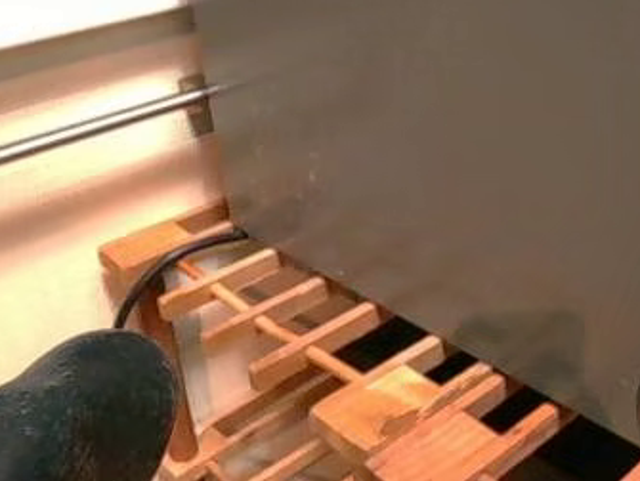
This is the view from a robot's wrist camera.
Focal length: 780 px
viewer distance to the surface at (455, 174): 328 millimetres
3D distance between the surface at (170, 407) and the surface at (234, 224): 406 millimetres
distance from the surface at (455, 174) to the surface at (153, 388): 251 millimetres
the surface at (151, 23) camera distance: 460 millimetres
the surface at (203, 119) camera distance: 497 millimetres
